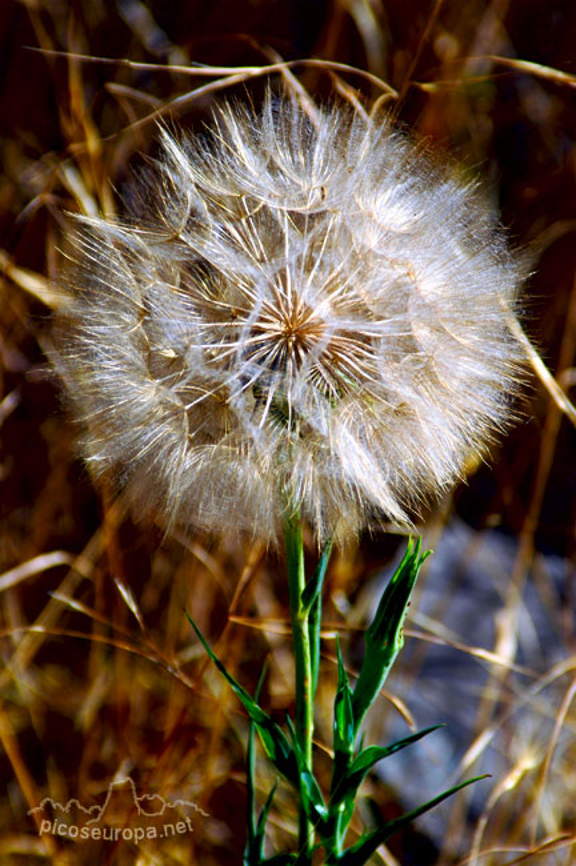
Prompt: Hey, how wide's the green leaf seen at (252, 822), in centimeters?
Response: 0.5 cm.

Prompt: camera to the green leaf seen at (252, 822) distance pls
(Unit: centimeters)
Response: 20.5 cm.

Prompt: In this picture, how far from the camera is the green stem seen at (300, 664), in centimeters?
Response: 19.8 cm.

